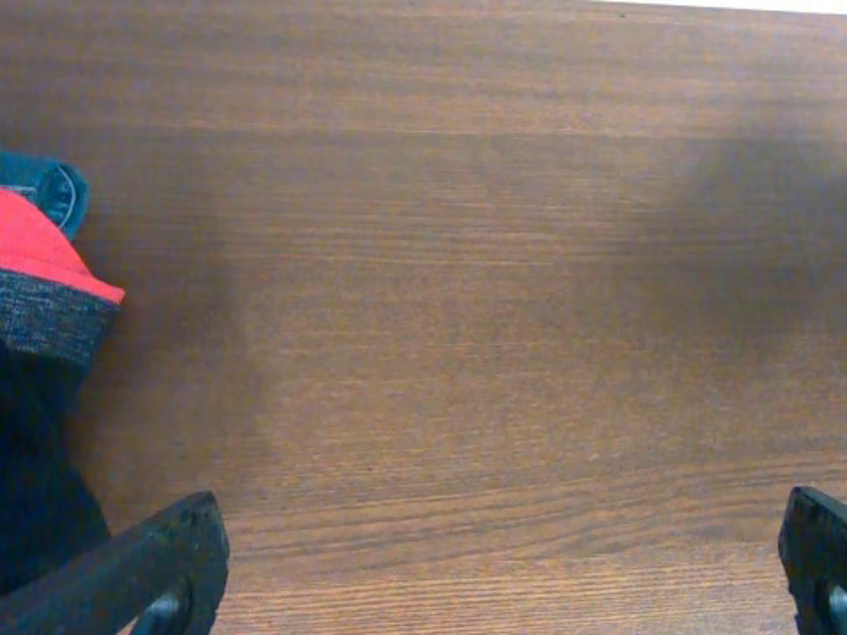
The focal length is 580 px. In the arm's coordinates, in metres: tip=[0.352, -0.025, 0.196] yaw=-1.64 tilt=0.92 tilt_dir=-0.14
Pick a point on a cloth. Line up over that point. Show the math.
Cloth: at (37, 177)
Going straight down, the gripper lands at: (465, 574)
Error right in the picture ≈ -0.242 m
Error up in the picture ≈ 0.190 m
Picture right, in the arm's axes = (cos(yaw), sin(yaw)) = (cos(-1.64), sin(-1.64)) = (-0.069, -0.998)
Picture up, in the arm's axes = (-sin(yaw), cos(yaw)) = (0.998, -0.069)
Move = error right × picture right + error up × picture up = -0.242 × (-0.069, -0.998) + 0.190 × (0.998, -0.069) = (0.206, 0.228) m
New position = tip + move = (0.352, -0.025) + (0.206, 0.228) = (0.558, 0.203) m
Distance to move = √(0.206² + 0.228²) = 0.307 m
Lined up before moving (within 0.02 m)? 0.307 ≥ 0.02, so no
